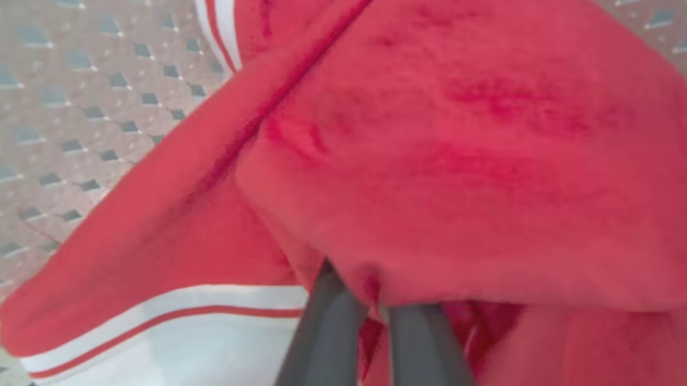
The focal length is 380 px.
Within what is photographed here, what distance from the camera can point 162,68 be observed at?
14.7 centimetres

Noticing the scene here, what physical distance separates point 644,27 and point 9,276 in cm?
23.2

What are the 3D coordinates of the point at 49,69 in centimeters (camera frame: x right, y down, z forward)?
(-8.5, -3.6, 11.4)

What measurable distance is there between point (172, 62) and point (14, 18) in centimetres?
5.4

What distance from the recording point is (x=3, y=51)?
102mm

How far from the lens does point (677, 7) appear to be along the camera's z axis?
0.091 meters

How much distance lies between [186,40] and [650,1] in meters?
0.156

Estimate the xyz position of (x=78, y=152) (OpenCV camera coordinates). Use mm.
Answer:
(-94, -15, 142)

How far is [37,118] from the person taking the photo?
0.398 ft

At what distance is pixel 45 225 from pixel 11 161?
0.034 metres

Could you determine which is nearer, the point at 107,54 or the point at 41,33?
the point at 41,33

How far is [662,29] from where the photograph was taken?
9.8 cm

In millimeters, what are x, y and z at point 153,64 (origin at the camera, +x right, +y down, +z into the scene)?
(-69, -48, 143)

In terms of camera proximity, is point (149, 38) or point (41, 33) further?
point (149, 38)

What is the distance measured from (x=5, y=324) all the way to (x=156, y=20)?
0.121 m

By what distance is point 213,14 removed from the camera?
0.136m

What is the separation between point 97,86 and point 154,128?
3.4 cm

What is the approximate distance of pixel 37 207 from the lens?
0.141 meters

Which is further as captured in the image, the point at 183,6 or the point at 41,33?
the point at 183,6

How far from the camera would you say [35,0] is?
0.328 ft

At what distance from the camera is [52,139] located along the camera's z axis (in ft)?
0.428
